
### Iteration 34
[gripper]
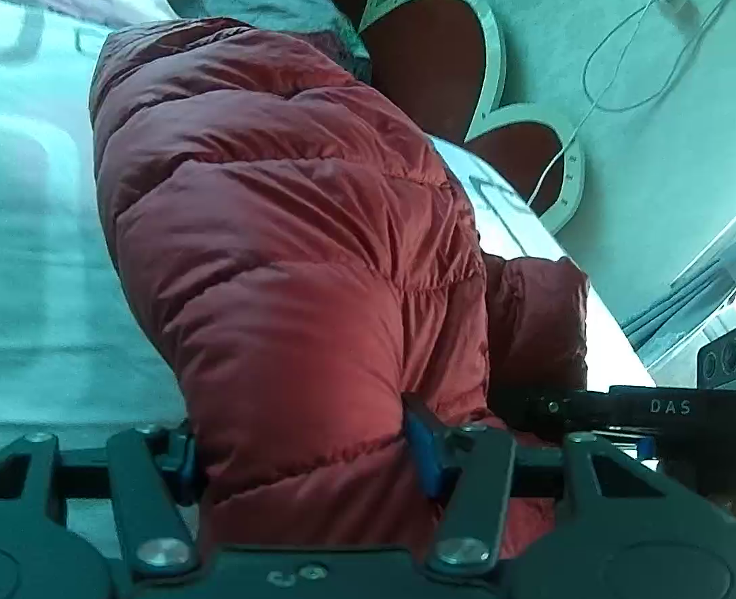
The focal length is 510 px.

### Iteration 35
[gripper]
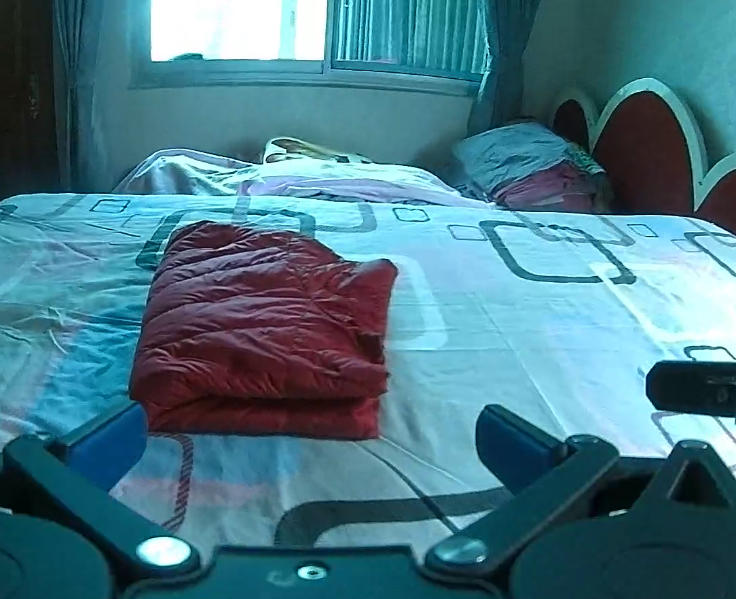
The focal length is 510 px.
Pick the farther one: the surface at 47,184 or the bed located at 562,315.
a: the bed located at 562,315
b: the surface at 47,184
b
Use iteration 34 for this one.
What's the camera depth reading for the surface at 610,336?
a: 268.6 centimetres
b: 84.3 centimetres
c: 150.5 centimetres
b
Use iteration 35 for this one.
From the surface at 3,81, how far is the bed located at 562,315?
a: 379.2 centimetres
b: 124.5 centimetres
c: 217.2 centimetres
c
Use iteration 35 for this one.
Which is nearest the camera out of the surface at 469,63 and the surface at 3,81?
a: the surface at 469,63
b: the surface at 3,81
b
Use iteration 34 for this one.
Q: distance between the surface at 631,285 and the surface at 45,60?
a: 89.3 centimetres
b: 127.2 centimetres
b
